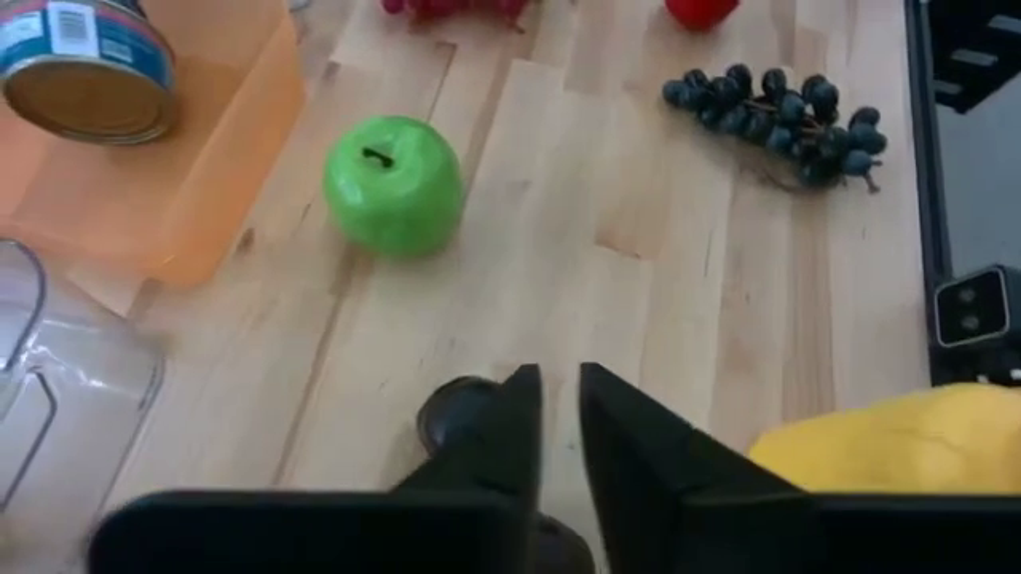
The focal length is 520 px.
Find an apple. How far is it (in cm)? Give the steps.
Pixel: (391, 180)
Edges: (394, 117), (394, 255)
Apparent span = 255 - 117 = 138 px
Physical span ≈ 7.7 cm
Depth = focal length · physical span / apparent span = 520 · 7.7 / 138 = 29.0 cm
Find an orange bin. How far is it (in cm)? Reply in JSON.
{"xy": [136, 208], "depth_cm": 32.8}
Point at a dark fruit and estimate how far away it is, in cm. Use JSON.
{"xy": [739, 72], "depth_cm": 36.4}
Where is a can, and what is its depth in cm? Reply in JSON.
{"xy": [86, 56], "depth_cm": 27.6}
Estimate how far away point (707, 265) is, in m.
0.345
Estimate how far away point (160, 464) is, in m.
0.276
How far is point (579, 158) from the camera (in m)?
0.368
